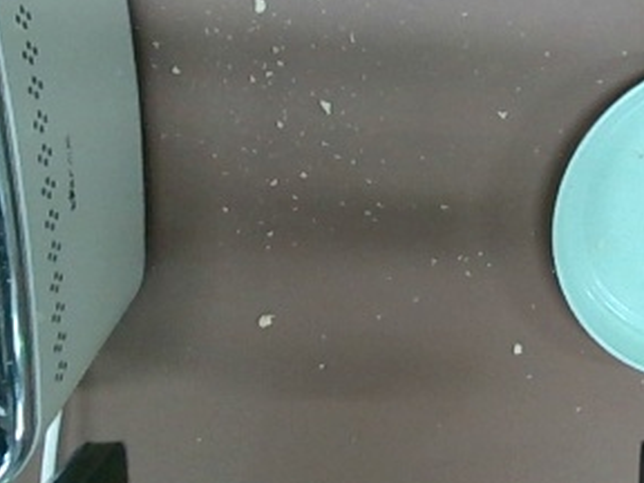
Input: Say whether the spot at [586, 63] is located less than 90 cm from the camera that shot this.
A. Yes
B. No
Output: A
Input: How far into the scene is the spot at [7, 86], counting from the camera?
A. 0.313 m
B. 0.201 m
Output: A
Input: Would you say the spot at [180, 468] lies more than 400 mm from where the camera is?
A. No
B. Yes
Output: B
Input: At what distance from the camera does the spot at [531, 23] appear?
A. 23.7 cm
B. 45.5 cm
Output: B
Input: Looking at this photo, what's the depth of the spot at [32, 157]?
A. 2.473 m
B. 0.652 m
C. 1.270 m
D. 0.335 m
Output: D
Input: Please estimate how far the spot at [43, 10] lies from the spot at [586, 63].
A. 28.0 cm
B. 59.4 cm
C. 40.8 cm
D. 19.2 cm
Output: A
